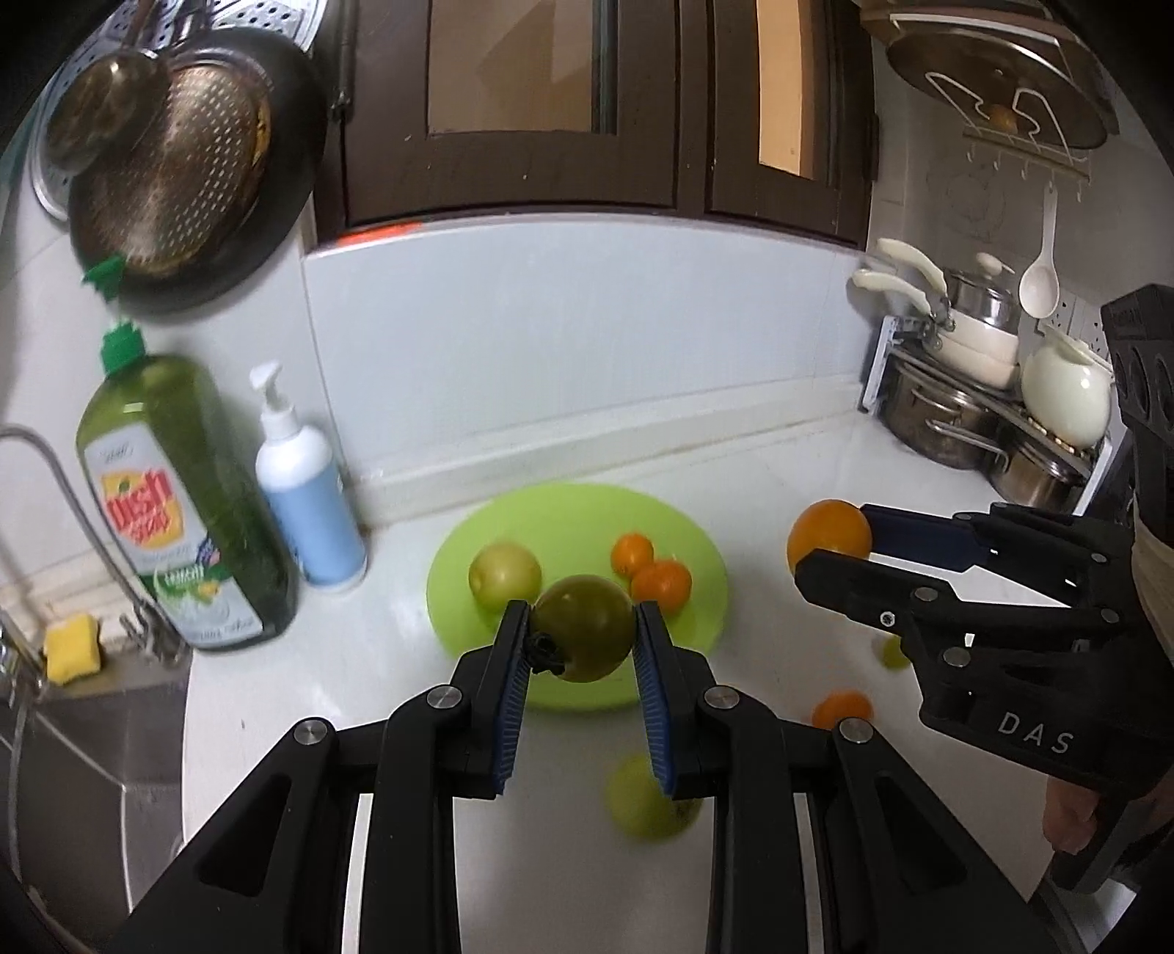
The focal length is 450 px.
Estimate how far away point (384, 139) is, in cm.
27.1
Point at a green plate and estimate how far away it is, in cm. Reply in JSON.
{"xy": [661, 529], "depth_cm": 37.5}
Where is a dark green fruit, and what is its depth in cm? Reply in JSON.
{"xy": [584, 628], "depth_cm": 10.5}
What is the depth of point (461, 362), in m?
0.362
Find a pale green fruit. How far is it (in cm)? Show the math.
Location: (505, 574)
Edge pixels: (470, 590), (538, 561)
Apparent span = √((538 - 470)² + (590 - 561)²) = 74 px
Physical span ≈ 5.1 cm
Distance from the camera = focal length × physical span / apparent span = 450 × 5.1 / 74 = 31.0 cm
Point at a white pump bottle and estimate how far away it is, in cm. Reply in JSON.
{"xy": [309, 478], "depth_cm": 26.3}
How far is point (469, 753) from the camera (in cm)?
6.8
